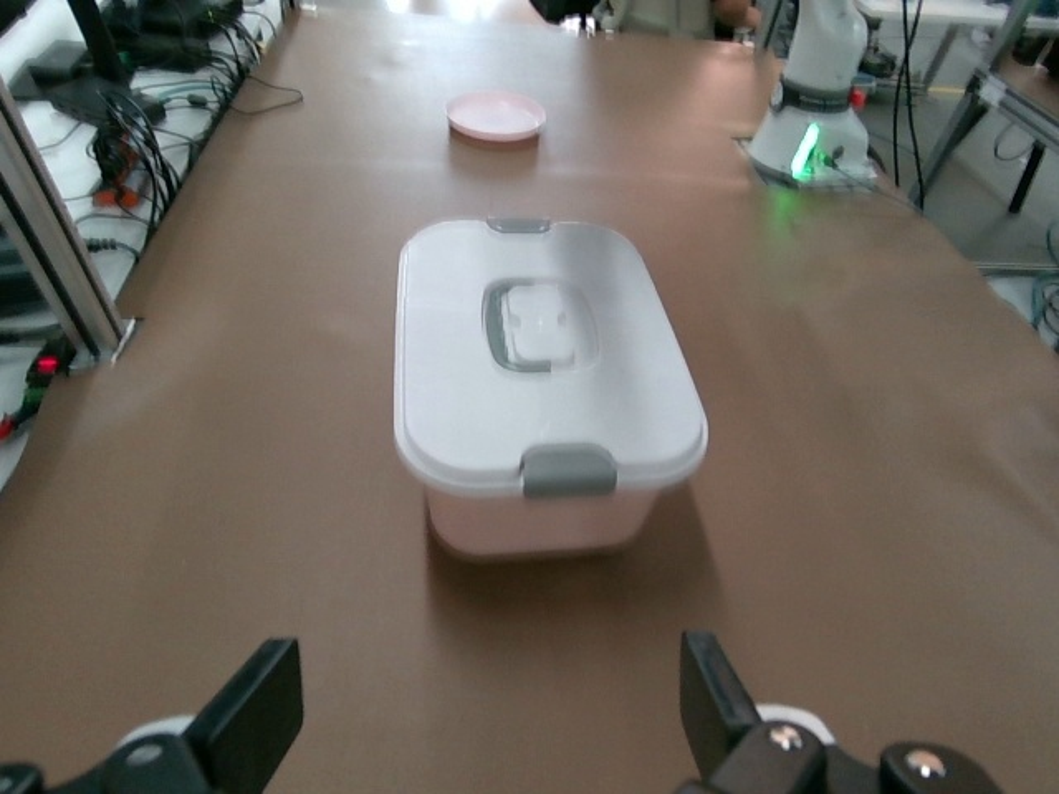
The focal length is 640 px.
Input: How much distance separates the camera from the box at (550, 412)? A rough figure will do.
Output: 47 centimeters
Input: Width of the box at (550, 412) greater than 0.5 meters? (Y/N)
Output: N
